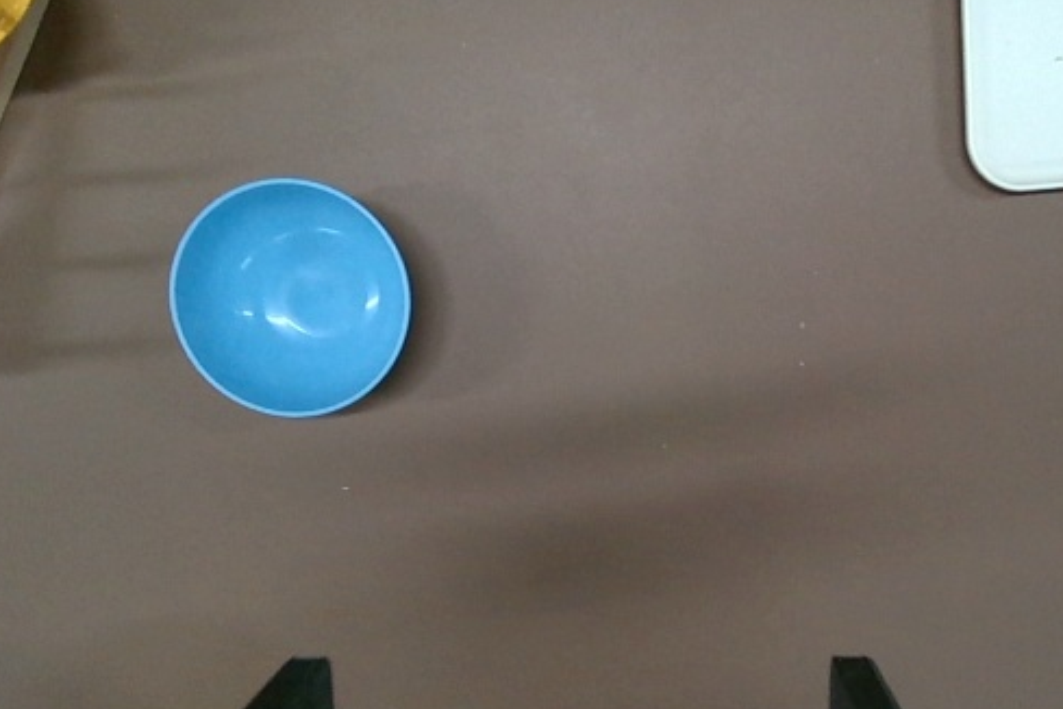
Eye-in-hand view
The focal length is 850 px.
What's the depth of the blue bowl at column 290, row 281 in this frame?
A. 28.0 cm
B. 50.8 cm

B. 50.8 cm

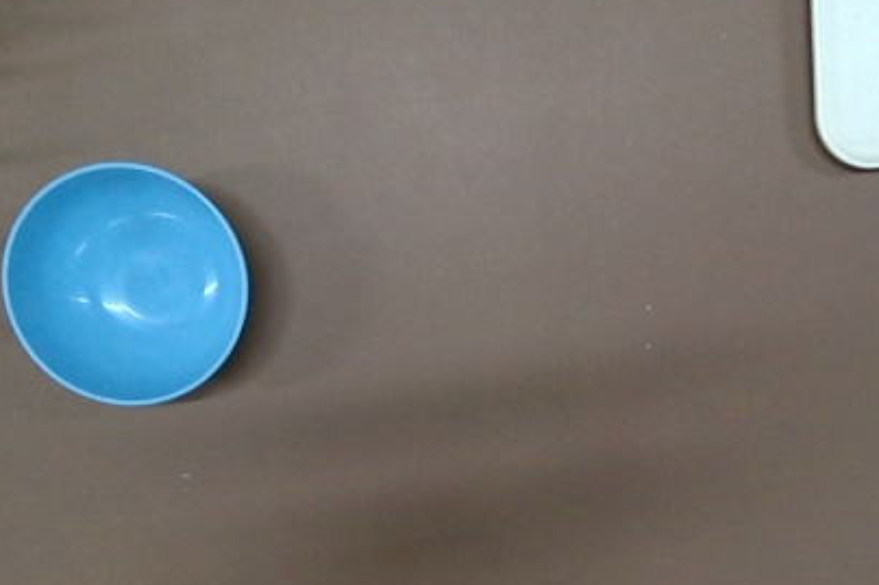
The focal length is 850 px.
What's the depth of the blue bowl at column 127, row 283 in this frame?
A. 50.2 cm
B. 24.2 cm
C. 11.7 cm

A. 50.2 cm

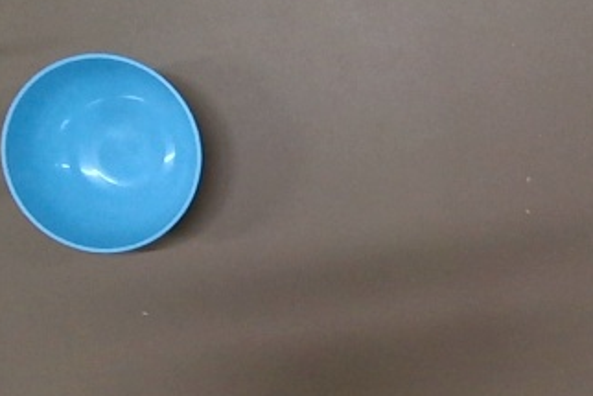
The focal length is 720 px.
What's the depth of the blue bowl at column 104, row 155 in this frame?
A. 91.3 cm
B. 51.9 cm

B. 51.9 cm

